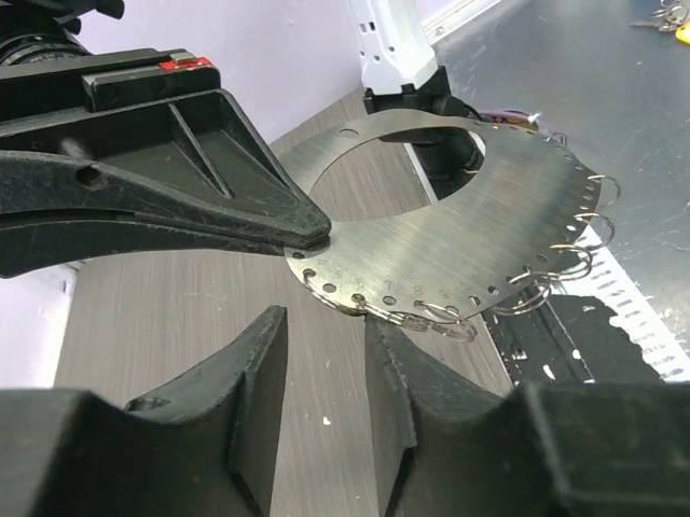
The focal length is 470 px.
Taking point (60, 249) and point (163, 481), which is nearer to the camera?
point (163, 481)

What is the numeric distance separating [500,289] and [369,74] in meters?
0.357

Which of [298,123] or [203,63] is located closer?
[203,63]

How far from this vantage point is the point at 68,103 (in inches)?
6.63

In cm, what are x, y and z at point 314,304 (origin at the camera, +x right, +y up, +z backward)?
(-3.9, -5.7, -58.3)

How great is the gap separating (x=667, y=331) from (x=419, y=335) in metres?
0.217

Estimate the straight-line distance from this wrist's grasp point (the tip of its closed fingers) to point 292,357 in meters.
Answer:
0.424

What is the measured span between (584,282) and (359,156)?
36.5cm

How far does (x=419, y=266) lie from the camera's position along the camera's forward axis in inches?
6.44

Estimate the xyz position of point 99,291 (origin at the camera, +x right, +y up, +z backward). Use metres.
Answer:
(-0.465, -0.062, -0.865)

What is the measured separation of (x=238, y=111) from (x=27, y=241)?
0.295 feet

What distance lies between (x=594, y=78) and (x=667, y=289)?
0.913 feet

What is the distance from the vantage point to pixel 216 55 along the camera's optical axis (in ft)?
2.362

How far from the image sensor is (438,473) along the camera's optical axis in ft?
0.203

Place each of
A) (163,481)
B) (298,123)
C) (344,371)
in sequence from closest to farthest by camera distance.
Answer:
(163,481), (344,371), (298,123)

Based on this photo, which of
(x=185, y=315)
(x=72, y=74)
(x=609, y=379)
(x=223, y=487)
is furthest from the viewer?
(x=185, y=315)

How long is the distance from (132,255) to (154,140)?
771 millimetres

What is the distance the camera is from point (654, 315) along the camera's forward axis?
0.390 m

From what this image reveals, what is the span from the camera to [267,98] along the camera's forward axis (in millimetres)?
788

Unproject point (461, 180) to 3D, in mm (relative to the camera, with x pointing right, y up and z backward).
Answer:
(136, 92, -550)

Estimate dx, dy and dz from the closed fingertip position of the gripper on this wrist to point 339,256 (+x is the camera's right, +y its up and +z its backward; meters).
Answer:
(0.005, 0.019, -0.012)

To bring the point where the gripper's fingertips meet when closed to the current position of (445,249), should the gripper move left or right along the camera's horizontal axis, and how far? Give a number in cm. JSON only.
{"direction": "right", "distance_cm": 4.3}

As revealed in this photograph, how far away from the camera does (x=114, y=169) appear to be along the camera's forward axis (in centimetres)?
15.1

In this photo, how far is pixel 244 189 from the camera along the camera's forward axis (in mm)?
166

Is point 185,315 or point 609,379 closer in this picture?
point 609,379

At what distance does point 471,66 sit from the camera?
2.163 ft

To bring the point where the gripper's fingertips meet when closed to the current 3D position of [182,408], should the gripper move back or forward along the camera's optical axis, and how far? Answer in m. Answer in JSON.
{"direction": "back", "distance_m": 0.080}
